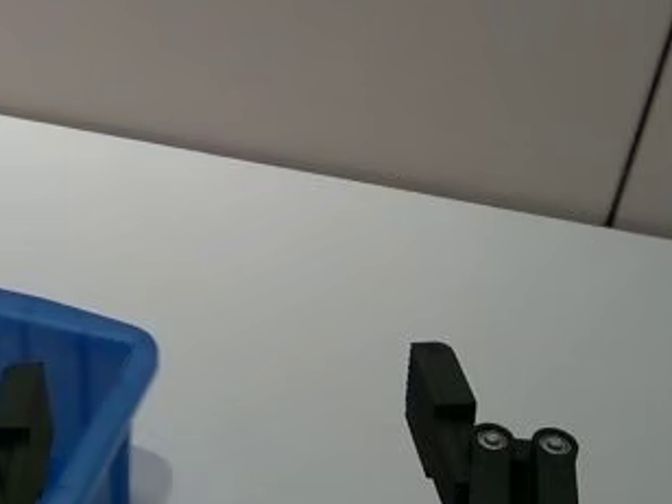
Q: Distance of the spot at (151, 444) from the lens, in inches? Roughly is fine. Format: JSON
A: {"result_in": 14}
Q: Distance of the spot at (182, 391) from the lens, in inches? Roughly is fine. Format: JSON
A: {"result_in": 15}
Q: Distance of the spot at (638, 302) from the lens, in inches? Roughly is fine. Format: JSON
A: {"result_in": 19}
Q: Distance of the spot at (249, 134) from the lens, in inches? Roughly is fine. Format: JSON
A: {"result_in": 21}
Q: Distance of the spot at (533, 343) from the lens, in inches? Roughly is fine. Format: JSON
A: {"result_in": 17}
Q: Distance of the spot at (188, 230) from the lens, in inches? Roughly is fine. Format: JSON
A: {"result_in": 19}
